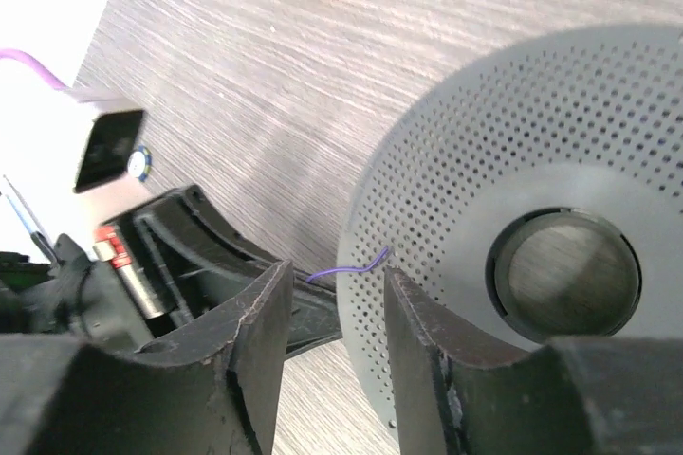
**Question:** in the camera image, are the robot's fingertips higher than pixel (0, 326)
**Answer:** Yes

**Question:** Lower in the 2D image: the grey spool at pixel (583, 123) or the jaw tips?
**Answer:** The jaw tips

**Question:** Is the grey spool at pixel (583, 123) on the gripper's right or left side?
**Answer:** Right

